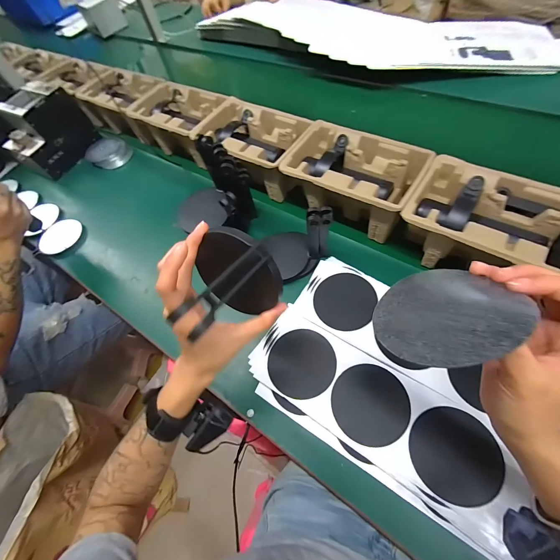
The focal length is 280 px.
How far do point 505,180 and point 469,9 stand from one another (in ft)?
5.543

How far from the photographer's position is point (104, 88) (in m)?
0.763

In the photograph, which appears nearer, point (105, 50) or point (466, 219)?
point (466, 219)

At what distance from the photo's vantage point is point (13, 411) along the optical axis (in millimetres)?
647

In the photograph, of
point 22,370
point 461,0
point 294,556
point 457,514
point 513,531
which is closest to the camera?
point 513,531

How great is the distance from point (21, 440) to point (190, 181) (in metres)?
0.747

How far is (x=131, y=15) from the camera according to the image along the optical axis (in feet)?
3.860

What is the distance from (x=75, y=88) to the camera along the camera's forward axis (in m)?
0.764

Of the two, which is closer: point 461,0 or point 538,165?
point 538,165

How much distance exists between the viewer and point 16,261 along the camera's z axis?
527 mm

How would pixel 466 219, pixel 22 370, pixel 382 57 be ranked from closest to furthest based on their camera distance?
pixel 466 219
pixel 22 370
pixel 382 57

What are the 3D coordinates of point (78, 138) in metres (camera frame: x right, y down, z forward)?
(-0.542, -0.382, 0.753)

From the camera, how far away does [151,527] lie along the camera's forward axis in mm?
929

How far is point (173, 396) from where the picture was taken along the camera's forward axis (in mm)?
299

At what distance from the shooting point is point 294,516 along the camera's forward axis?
1.448 ft

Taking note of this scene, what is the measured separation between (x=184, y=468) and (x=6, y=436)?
21.79 inches

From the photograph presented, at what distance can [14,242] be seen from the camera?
0.514 metres

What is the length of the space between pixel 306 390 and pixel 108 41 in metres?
1.621

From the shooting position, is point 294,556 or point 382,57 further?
point 382,57

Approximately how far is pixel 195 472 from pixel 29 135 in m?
1.117

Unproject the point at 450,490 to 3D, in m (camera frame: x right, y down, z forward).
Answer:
(0.182, 0.226, 0.300)

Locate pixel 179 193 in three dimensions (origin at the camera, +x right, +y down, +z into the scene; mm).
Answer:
(-239, -207, 669)

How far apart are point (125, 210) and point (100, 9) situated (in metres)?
1.094
